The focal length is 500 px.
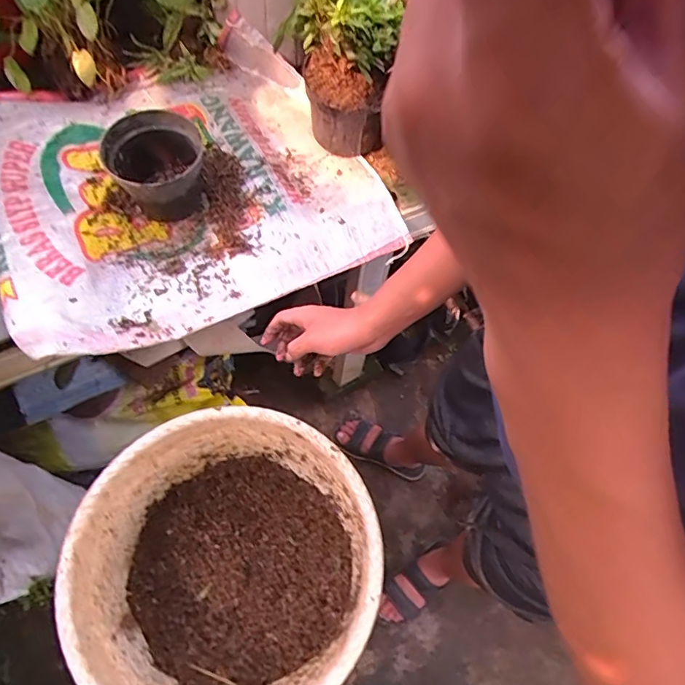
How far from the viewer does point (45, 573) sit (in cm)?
116.1

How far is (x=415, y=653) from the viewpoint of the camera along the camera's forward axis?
50.59 inches

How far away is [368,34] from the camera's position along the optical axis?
0.70 metres

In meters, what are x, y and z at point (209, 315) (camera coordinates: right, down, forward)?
(-0.197, -0.040, 0.744)

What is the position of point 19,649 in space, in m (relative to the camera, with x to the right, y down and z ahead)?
(-0.807, 0.767, 1.253)

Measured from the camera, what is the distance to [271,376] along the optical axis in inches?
56.90

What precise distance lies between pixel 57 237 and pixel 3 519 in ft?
2.27

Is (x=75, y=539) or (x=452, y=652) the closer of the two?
(x=75, y=539)

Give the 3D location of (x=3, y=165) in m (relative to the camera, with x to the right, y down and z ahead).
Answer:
(-0.526, -0.274, 0.781)

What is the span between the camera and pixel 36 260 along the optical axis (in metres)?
0.71

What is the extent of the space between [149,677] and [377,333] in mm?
561

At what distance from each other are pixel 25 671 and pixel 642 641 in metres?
1.55

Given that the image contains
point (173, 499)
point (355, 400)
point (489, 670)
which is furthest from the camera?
point (355, 400)

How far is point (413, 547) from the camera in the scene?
4.555ft

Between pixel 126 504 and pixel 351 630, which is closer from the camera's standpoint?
pixel 351 630

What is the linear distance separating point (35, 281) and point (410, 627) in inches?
47.63

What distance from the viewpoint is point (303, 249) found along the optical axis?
0.81 m

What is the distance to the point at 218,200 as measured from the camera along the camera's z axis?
0.80 m

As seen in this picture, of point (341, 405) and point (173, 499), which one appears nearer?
point (173, 499)

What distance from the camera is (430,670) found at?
1261 mm

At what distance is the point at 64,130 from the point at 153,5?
0.28 m

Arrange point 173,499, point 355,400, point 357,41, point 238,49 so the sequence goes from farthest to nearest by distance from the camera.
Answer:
point 355,400 → point 238,49 → point 173,499 → point 357,41

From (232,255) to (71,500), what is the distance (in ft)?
2.85
